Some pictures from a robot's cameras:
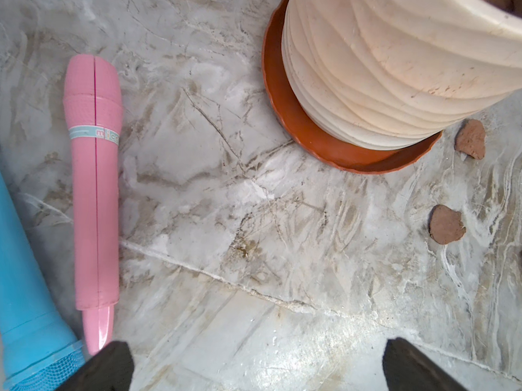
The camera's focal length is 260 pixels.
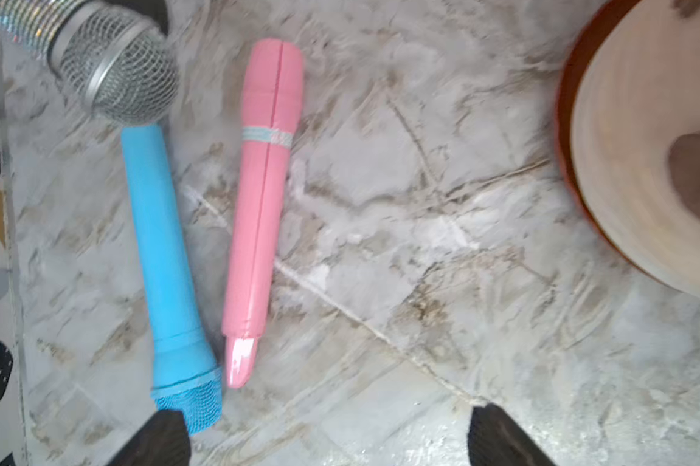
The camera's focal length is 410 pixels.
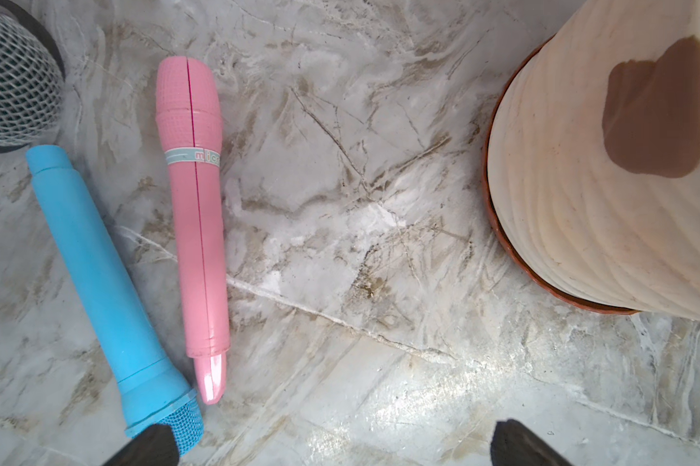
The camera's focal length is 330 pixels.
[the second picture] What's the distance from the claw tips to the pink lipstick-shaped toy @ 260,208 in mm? Approx. 205 mm.
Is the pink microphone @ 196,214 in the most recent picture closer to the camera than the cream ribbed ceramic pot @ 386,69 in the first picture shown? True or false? False.
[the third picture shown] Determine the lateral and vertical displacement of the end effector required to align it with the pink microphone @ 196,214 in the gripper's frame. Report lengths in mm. Left: 100 mm, then up: 7 mm.
